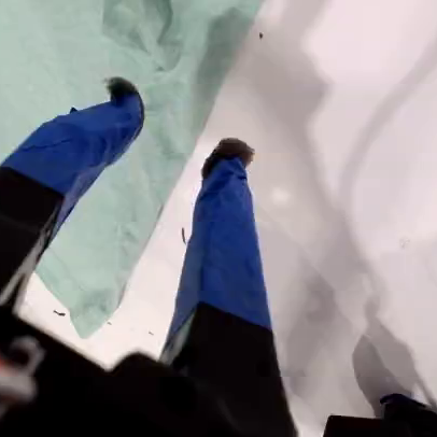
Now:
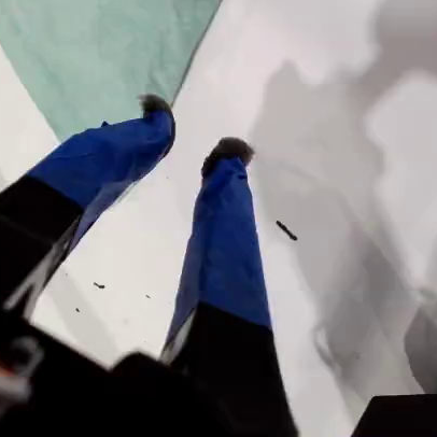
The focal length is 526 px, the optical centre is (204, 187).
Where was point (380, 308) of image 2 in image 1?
[325, 332]
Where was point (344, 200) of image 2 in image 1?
[291, 238]
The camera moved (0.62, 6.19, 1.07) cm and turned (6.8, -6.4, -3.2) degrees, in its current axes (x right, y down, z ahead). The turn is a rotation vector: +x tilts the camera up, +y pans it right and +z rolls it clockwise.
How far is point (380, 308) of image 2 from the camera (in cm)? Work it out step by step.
Same point in image 1: (325, 332)
Lens distortion: small
Without the rotation = (325, 332) rotated by (-6.8, 6.4, 3.2) degrees = (385, 417)
Disparity in y = 417 − 308 = 109 px
Pixels from centre = 417 − 187 = 230 px
Depth = (focal length × move down − pixels from centre × move ahead) ÷ disparity = (526 × 6.19 − 230 × 1.07) ÷ 109 = (3255.94 − 246.1) ÷ 109 = 3009.84 ÷ 109 = 27.6 cm
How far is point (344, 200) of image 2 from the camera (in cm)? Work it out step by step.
Same point in image 1: (291, 238)
Lens distortion: small
Without the rotation = (291, 238) rotated by (-6.8, 6.4, 3.2) degrees = (350, 311)
Disparity in y = 311 − 200 = 111 px
Pixels from centre = 311 − 187 = 124 px
Depth = (focal length × move down − pixels from centre × move ahead) ÷ disparity = (526 × 6.19 − 124 × 1.07) ÷ 111 = (3255.94 − 132.68) ÷ 111 = 3123.26 ÷ 111 = 28.1 cm
